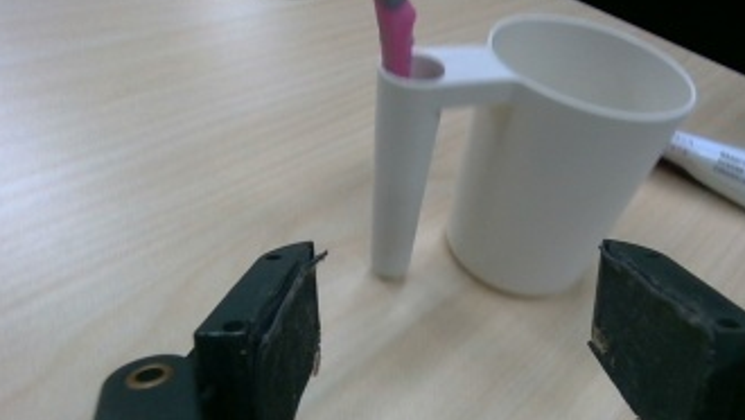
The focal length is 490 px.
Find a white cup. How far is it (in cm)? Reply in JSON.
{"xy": [538, 147], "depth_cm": 16.8}
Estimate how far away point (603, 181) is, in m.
0.17
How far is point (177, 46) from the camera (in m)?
0.33
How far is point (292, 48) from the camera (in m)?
0.35
